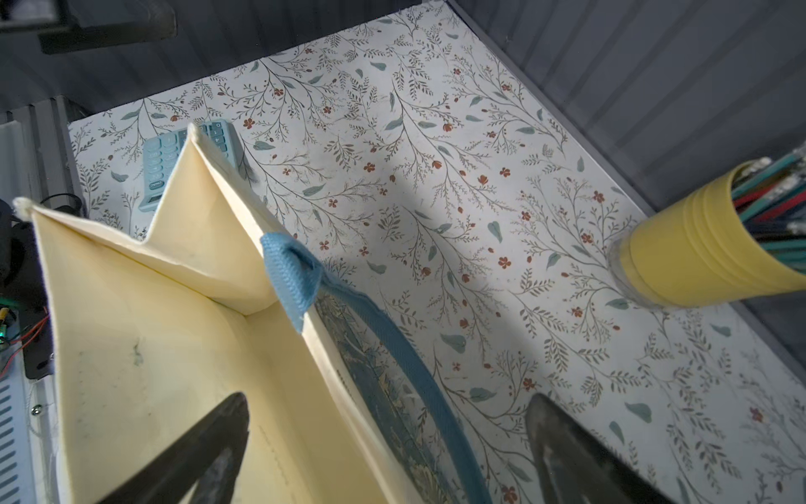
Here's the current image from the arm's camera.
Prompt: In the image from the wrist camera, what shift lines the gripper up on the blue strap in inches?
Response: Left: 1.6in; up: 1.0in.

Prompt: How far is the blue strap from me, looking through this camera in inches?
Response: 4.8in.

